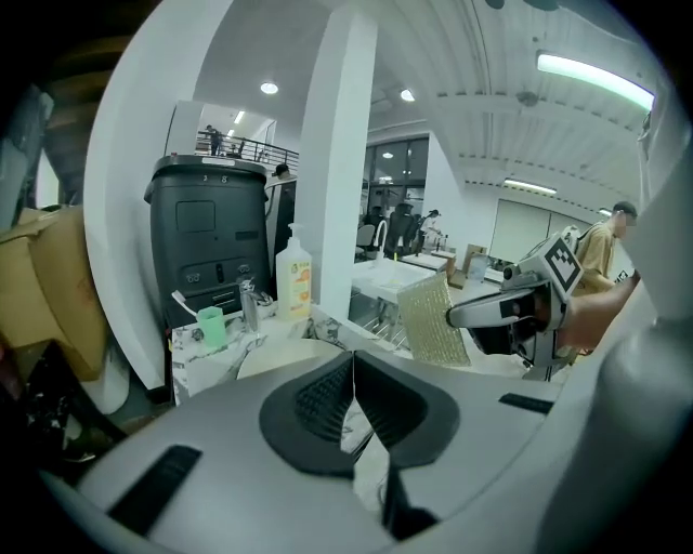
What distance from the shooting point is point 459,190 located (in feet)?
13.637

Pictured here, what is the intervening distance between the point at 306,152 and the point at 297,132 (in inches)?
231.25

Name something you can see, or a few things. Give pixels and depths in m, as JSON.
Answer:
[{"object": "pan", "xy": [282, 356], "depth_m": 0.453}]

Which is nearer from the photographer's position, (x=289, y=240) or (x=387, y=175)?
(x=289, y=240)

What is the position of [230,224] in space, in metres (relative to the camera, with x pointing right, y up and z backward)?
(-0.521, 0.220, -0.624)

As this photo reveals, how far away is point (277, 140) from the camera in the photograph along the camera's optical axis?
4325 mm

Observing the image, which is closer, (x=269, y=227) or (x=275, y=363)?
(x=275, y=363)

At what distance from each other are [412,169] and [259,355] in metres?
6.263

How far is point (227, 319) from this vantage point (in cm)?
41.4

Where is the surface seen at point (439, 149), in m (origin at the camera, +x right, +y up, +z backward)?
(2.929, 3.970, -4.099)

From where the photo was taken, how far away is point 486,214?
3.898m

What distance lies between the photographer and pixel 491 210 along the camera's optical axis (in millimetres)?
3793

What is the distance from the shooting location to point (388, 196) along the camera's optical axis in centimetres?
548.5

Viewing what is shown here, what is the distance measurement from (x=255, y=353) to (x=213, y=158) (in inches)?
28.09

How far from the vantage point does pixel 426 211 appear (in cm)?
489.7

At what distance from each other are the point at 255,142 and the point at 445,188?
629.7 centimetres

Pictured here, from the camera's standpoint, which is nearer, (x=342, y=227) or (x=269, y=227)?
(x=342, y=227)

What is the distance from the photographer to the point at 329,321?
0.508 metres
